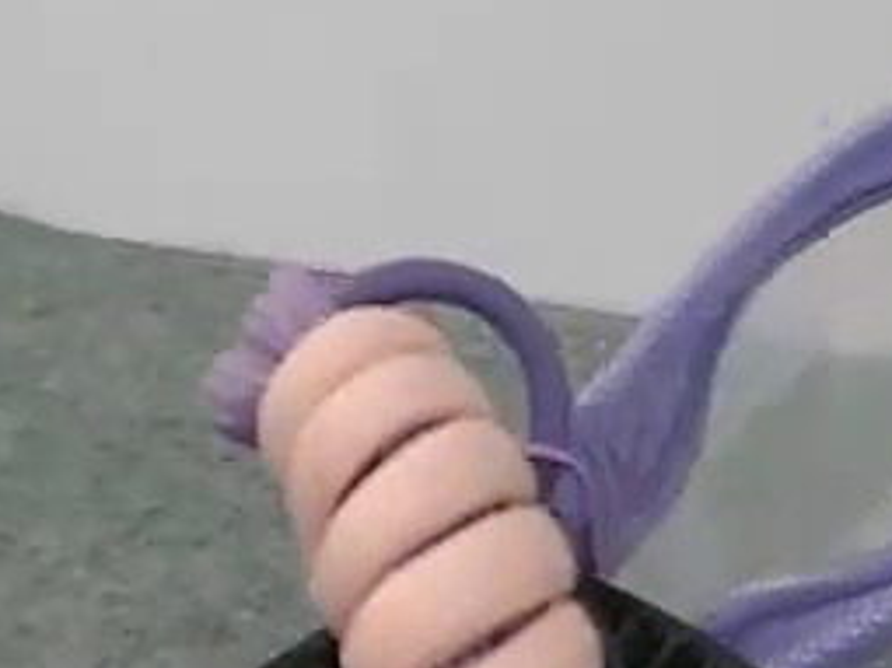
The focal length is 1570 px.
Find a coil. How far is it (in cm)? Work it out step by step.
Position in the image: (466, 648)
Endpoints: (345, 660), (575, 598)
Apparent span = sqrt((575 - 345)**2 + (660 - 598)**2) = 238 px
True span ~ 1.6 cm
Distance from the camera = focal length * true span / apparent span = 1570 * 1.6 / 238 = 10.6 cm
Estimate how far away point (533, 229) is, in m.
0.530
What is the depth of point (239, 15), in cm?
51.3
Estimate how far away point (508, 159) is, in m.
0.519
